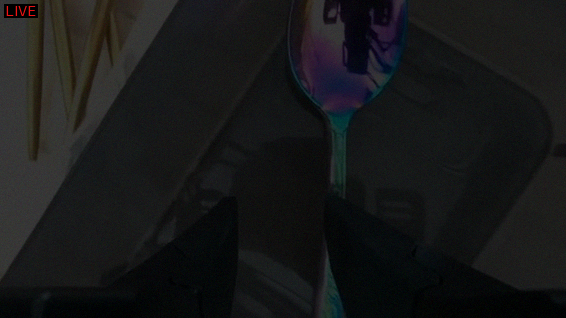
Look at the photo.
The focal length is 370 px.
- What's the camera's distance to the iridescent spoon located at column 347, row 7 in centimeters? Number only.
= 12.4
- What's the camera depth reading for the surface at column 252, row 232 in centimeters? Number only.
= 16.3
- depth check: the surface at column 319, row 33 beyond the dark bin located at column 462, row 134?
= no
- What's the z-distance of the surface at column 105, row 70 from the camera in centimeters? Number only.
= 16.6
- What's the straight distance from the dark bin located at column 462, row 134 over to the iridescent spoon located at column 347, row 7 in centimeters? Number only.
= 7.6
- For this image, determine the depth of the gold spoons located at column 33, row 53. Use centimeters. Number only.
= 16.6
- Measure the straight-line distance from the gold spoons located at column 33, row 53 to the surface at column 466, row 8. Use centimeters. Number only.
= 19.7
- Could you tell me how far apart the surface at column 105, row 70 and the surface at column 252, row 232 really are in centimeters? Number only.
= 10.1
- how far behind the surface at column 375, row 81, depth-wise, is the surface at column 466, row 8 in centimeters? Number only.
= 3.1
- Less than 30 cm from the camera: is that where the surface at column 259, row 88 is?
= yes
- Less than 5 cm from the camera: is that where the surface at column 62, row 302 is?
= yes
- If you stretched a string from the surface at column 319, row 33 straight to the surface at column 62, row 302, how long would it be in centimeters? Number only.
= 11.3
